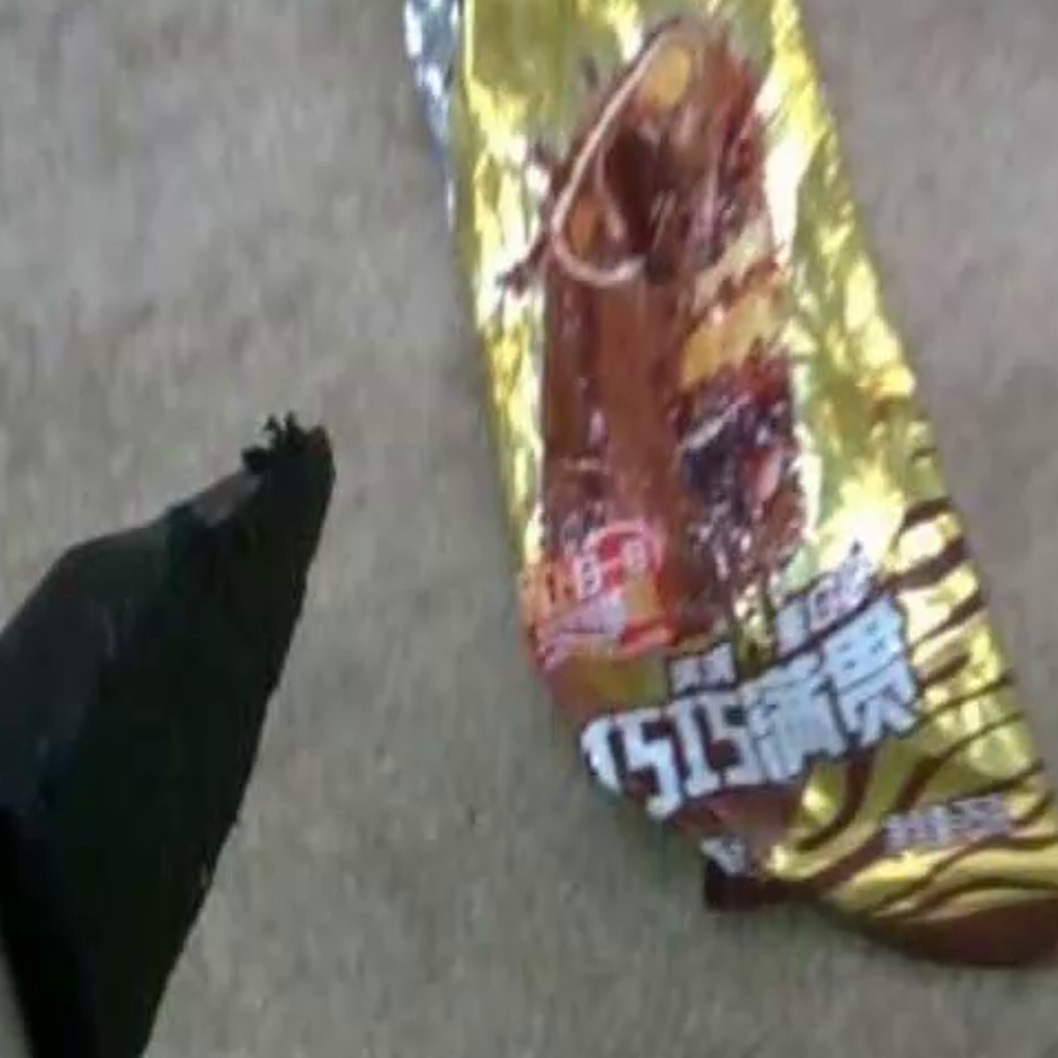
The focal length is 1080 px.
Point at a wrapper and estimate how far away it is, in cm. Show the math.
Location: (705, 345)
Opposite edges: (490, 417), (882, 293)
Span in pixels = sqrt((882 - 490)**2 + (417 - 293)**2) = 411 px
True span ~ 7.1 cm
Depth = focal length * true span / span in pixels = 1080 * 7.1 / 411 = 18.7 cm
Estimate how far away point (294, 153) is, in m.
0.209
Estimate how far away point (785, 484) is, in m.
0.181
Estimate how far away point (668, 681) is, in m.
0.174
